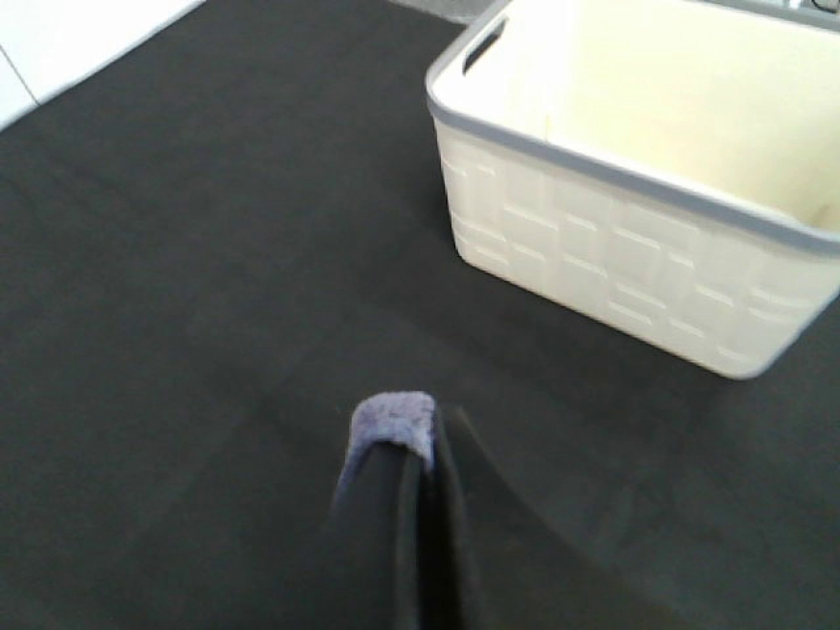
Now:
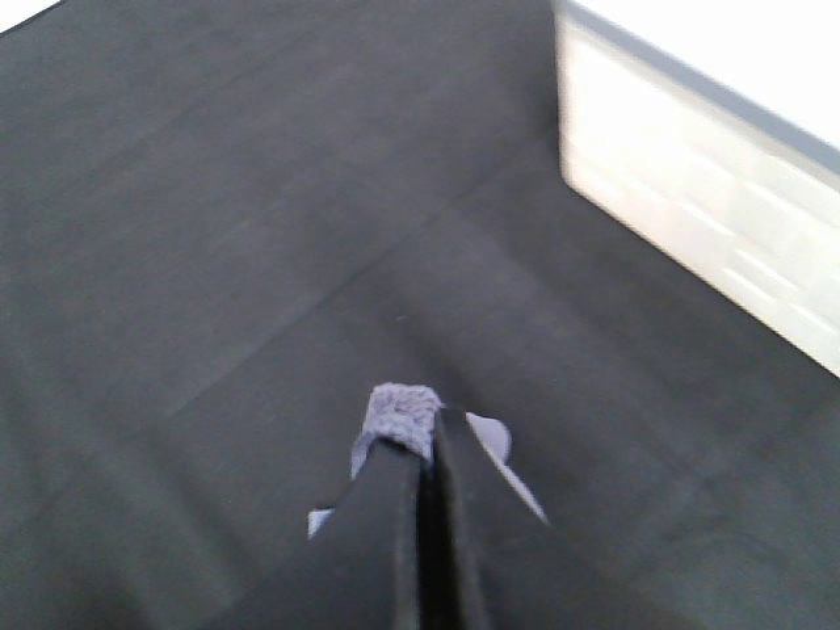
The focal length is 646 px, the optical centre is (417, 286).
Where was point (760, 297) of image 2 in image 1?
[640, 320]
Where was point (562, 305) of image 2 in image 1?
[482, 364]
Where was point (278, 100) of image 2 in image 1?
[176, 234]
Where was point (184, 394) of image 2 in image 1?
[132, 535]
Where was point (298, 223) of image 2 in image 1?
[220, 342]
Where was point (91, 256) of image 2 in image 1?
[3, 419]
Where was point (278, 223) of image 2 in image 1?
[199, 346]
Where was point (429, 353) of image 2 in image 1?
hidden
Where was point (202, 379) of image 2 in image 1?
[149, 515]
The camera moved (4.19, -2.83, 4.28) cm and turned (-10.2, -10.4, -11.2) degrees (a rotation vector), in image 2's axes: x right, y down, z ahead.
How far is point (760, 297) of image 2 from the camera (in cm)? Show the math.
Same point in image 1: (640, 320)
Lens distortion: small
With the camera's turn undone = (640, 320) rotated by (10.2, 10.4, 11.2) degrees = (781, 262)
Parallax in y = 262 - 297 = -35 px
Pixels from centre = 262 - 286 = -24 px
Depth = (focal length × move down - pixels from centre × move ahead) / parallax = (646 × (-2.83) - (-24) × 4.28) / (-35) = (-1828.18 - (-102.72)) / (-35) = -1725.46 / (-35) = 49.3 cm
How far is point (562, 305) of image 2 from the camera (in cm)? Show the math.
Same point in image 1: (482, 364)
Lens distortion: small
With the camera's turn undone = (482, 364) rotated by (10.2, 10.4, 11.2) degrees = (597, 273)
Parallax in x = 597 - 562 = 35 px
Pixels from centre = 597 - 417 = 180 px
Depth = (focal length × move right - pixels from centre × move ahead) / parallax = (646 × 4.19 - 180 × 4.28) / 35 = (2706.74 - 770.4) / 35 = 1936.34 / 35 = 55.3 cm
